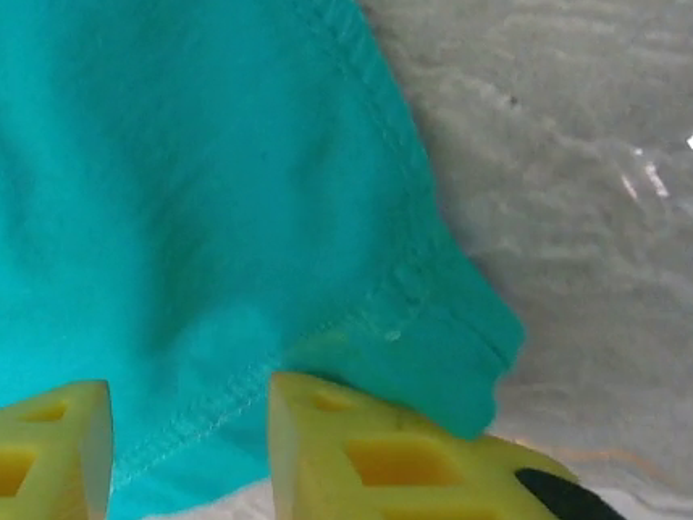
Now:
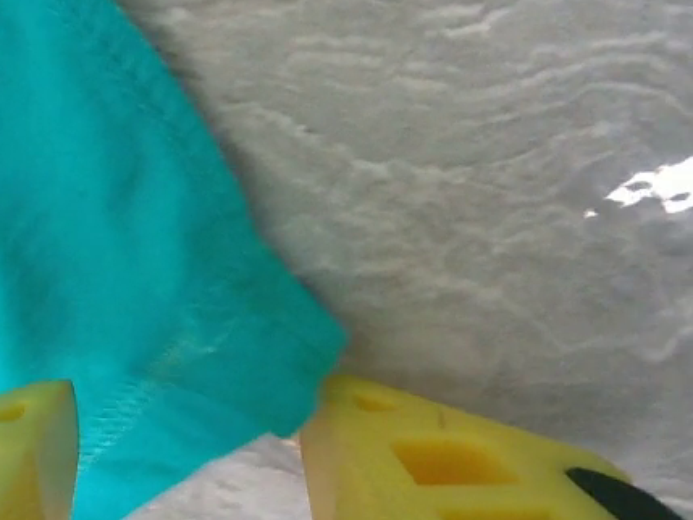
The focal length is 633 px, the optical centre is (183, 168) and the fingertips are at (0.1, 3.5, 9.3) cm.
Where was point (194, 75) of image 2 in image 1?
[391, 33]
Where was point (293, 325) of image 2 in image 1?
[469, 315]
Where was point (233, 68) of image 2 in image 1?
[436, 28]
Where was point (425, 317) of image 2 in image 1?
[614, 309]
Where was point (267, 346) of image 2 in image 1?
[446, 338]
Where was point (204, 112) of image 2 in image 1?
[397, 75]
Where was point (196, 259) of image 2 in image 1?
[382, 239]
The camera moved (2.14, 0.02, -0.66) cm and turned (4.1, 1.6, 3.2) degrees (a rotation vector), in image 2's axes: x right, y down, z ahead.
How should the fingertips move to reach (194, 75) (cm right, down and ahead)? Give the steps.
In image 1: (391, 33)
Lens distortion: small
With the camera's turn undone = (391, 33) rotated by (-4.1, -1.6, -3.2) degrees = (363, 70)
Parallax in x = 363 - 194 = 169 px
Pixels from centre = 363 - 183 = 180 px
Depth = (focal length * move right - pixels from centre * move ahead) / parallax = (633 * 2.14 - 180 * (-0.66)) / 169 = (1354.62 - (-118.8)) / 169 = 1473.42 / 169 = 8.7 cm
Right of the camera = (x - centre x) * depth / focal length = (194 - 183) * 8.7 / 633 = 0.2 cm
Down from the camera = (y - centre y) * depth / focal length = (75 - 168) * 8.7 / 633 = -1.3 cm
From the fingertips = (right, down, depth) - fingertips = (0.2, -1.3, 8.7) - (0.1, 3.5, 9.3) = (0.1, -4.8, -0.6) cm
Between the fingers? no
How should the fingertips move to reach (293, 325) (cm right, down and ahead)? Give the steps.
In image 1: (469, 315)
Lens distortion: small
With the camera's turn undone = (469, 315) rotated by (-4.1, -1.6, -3.2) degrees = (462, 345)
Parallax in x = 462 - 293 = 169 px
Pixels from centre = 462 - 183 = 279 px
Depth = (focal length * move right - pixels from centre * move ahead) / parallax = (633 * 2.14 - 279 * (-0.66)) / 169 = (1354.62 - (-184.14)) / 169 = 1538.76 / 169 = 9.1 cm
Right of the camera = (x - centre x) * depth / focal length = (293 - 183) * 9.1 / 633 = 1.6 cm
Down from the camera = (y - centre y) * depth / focal length = (325 - 168) * 9.1 / 633 = 2.3 cm
From the fingertips = (right, down, depth) - fingertips = (1.6, 2.3, 9.1) - (0.1, 3.5, 9.3) = (1.5, -1.2, -0.2) cm
Between the fingers? maybe
